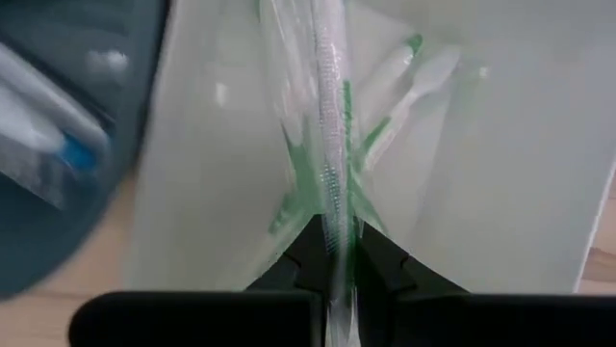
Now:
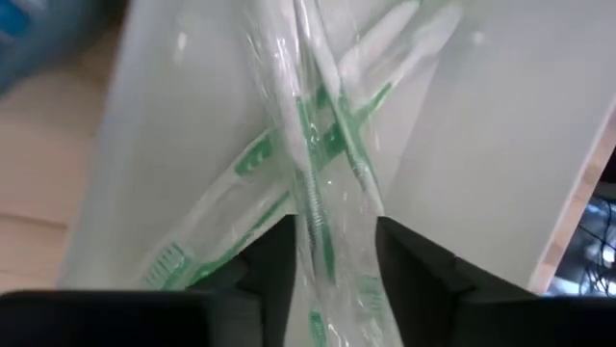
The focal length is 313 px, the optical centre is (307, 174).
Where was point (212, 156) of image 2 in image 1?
[243, 223]
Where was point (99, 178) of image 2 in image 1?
[151, 255]
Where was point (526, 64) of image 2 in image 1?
[531, 96]
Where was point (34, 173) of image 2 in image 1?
[101, 258]
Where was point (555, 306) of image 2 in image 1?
on the gripper
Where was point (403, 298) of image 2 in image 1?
on the gripper
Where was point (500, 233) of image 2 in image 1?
[530, 275]
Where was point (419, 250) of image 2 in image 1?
on the gripper
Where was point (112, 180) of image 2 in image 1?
[161, 255]
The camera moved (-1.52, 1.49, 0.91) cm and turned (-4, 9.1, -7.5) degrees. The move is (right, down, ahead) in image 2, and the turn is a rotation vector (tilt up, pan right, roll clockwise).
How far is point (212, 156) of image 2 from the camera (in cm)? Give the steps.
Match in image 1: (243, 223)
Lens distortion: small
Corrected for the turn = (243, 223) rotated by (4, -9.1, 7.5) degrees = (185, 190)
Parallax in y = 190 - 156 = 34 px
Pixels from centre = 190 - 174 = 16 px
Depth = (focal length * move down - pixels from centre * move ahead) / parallax = (313 * 1.49 - 16 * 0.91) / 34 = (466.37 - 14.56) / 34 = 451.81 / 34 = 13.3 cm
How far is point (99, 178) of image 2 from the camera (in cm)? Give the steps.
Match in image 1: (151, 255)
Lens distortion: small
Corrected for the turn = (151, 255) rotated by (4, -9.1, 7.5) degrees = (77, 213)
Parallax in y = 213 - 178 = 35 px
Pixels from centre = 213 - 174 = 39 px
Depth = (focal length * move down - pixels from centre * move ahead) / parallax = (313 * 1.49 - 39 * 0.91) / 35 = (466.37 - 35.49) / 35 = 430.88 / 35 = 12.3 cm
